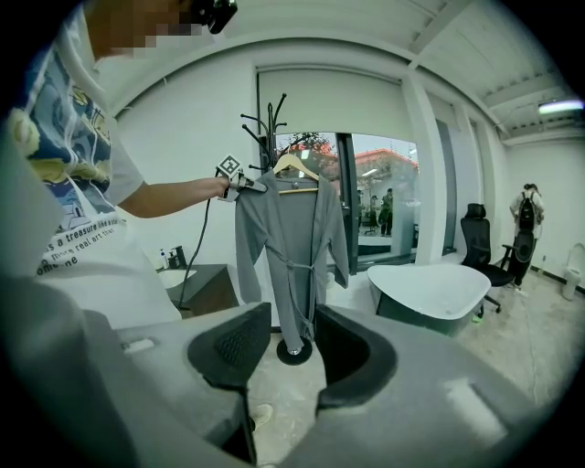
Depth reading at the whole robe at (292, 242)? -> It's roughly 23.5 in from the lens.
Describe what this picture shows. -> A fisheye view past a gripper's jaws shows a person holding a corded device against a grey robe on a stand, with a bathtub, an office chair and another person in the room.
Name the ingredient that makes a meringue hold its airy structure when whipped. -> Egg whites
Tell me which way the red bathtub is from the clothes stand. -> The bathtub isn't red; it's white inside with a dark green outside, and it's to the right of the stand.
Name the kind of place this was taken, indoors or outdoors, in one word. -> Indoors
